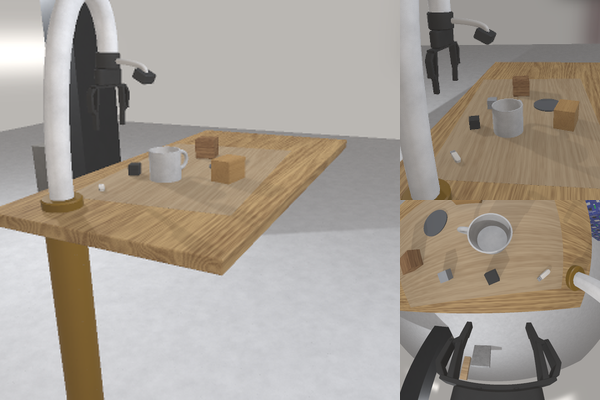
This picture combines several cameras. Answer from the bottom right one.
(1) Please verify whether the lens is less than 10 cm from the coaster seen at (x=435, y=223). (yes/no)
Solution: no
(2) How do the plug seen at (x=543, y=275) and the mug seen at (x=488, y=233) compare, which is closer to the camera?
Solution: Pretty sure it's the mug.
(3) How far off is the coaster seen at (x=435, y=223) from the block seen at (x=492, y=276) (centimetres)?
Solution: About 24.7 cm, straight-line.
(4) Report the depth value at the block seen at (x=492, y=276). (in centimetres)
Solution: Looks like 21.4 cm.
